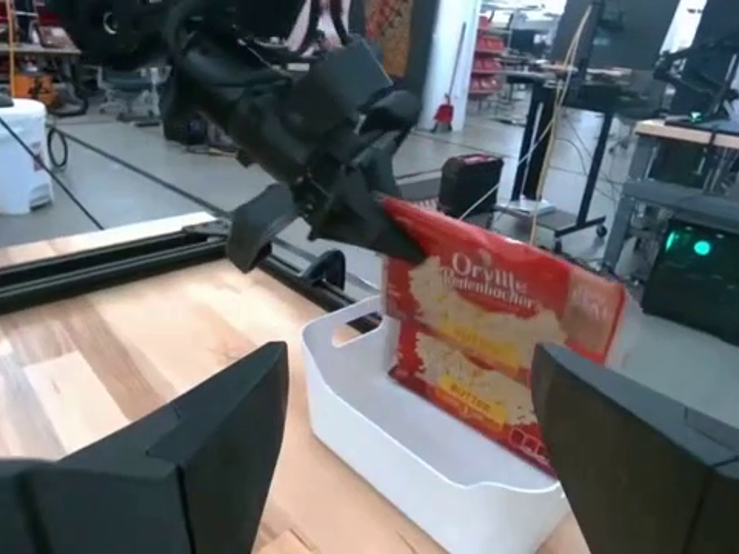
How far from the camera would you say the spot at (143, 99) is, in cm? 512.4 cm.
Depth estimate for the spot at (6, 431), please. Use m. 0.346 m.
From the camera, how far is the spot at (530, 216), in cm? 315.0 cm.
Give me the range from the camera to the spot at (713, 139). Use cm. 217.4 cm.
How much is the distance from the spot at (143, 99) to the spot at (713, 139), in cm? 499.7 cm.
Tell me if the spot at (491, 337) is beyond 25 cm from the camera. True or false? True.
